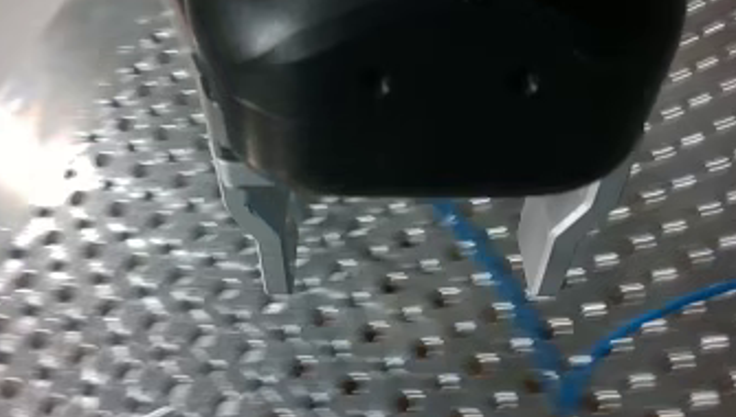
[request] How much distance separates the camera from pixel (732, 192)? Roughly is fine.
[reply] 253 mm.
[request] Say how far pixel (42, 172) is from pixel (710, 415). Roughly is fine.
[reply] 276 mm.
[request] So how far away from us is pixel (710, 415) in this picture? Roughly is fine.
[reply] 216 mm.
